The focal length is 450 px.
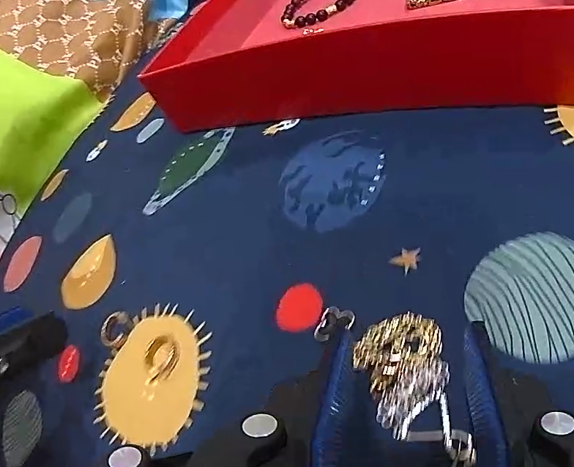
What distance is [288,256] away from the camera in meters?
0.189

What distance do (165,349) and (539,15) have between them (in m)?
0.204

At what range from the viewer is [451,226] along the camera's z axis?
6.30 inches

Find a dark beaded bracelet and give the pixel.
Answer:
(321, 1)

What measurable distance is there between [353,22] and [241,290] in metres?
0.199

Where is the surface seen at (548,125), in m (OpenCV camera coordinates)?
(0.107, -0.046, 0.163)

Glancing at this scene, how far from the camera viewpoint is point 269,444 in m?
0.076

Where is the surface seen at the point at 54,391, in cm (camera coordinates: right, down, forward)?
(-13.2, 8.2, 21.4)

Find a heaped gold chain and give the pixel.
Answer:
(401,366)

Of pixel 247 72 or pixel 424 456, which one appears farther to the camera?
pixel 247 72

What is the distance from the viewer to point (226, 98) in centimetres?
24.3

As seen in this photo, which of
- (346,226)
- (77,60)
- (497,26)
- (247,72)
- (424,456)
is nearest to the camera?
(424,456)

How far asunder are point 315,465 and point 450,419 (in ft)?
0.223

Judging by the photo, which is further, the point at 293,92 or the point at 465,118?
the point at 293,92

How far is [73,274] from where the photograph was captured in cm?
26.0

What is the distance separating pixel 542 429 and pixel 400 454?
68mm

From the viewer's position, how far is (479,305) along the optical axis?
0.453ft

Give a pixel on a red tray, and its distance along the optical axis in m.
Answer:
(377,78), 0.194 m

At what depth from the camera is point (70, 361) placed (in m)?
0.219

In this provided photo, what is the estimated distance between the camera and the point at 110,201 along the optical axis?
28.5 centimetres
